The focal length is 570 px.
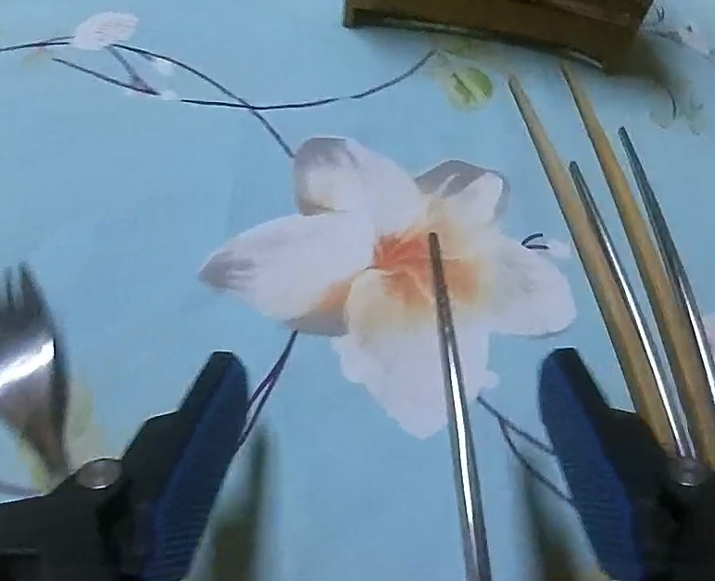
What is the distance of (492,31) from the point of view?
0.896 ft

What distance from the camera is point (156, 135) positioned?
0.224m

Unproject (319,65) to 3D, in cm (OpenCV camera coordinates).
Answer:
(-1.9, -10.3, 25.5)

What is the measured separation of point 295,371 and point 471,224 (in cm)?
9.1

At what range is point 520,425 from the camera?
0.628 feet

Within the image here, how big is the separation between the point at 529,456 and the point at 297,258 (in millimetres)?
106

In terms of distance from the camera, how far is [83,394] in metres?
0.174

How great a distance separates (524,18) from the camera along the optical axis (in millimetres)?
264

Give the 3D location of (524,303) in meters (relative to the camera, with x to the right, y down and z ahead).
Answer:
(0.063, 0.006, 0.215)

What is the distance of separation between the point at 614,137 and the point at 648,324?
0.102 m

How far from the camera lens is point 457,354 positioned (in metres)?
0.200

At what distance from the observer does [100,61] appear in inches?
9.36

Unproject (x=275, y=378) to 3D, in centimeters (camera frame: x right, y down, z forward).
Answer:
(-2.7, 2.9, 18.8)

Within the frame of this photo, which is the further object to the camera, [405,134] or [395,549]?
[405,134]

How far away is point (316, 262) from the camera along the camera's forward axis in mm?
209

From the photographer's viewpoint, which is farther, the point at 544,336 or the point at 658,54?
the point at 658,54

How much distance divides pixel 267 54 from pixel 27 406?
18.5cm

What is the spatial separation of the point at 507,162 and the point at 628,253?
6.7 centimetres

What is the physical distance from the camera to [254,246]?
208 millimetres

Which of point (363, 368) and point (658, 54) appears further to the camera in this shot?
point (658, 54)
